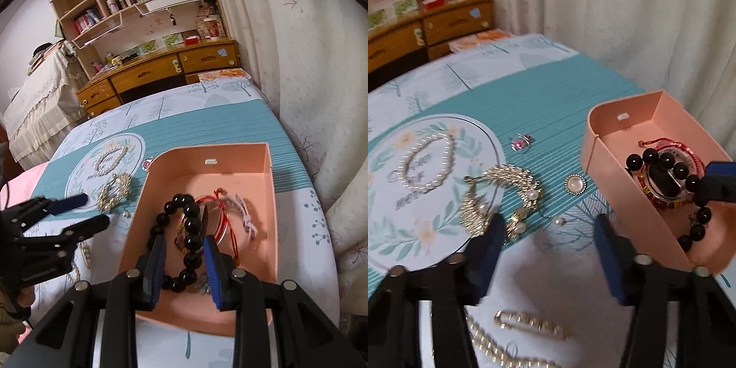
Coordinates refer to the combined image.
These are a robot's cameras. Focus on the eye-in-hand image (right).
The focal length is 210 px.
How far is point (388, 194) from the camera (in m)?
0.173
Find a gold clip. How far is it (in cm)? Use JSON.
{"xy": [531, 324], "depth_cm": 11.6}
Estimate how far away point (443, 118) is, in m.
0.243
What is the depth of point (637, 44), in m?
0.368
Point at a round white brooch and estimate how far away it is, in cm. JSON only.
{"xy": [575, 184], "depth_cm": 18.5}
